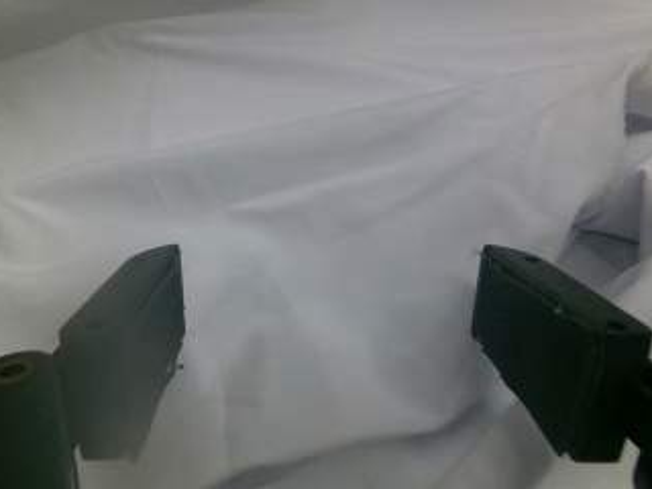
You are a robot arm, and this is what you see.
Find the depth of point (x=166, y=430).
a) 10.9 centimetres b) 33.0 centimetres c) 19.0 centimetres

a)

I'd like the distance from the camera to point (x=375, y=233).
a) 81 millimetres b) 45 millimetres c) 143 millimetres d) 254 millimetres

c)

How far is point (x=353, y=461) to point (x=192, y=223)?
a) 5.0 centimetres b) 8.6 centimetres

b)

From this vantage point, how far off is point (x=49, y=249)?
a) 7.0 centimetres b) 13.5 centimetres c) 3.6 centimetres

b)

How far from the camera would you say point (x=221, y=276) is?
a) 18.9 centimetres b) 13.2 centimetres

b)

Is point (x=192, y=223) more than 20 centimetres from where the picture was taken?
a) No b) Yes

a)

